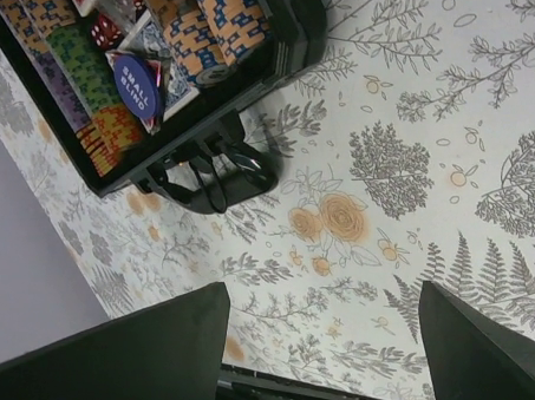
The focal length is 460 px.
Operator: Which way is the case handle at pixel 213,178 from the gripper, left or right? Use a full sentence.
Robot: To bring the tool in line with the case handle at pixel 213,178, nudge it left.
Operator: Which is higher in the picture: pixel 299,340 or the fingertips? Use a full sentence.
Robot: In the picture, the fingertips appear higher than pixel 299,340.
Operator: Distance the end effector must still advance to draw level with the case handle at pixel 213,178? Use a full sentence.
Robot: The remaining forward travel before the fingers are even with the case handle at pixel 213,178 is 19.4 centimetres.
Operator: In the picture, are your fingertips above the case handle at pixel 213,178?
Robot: No.
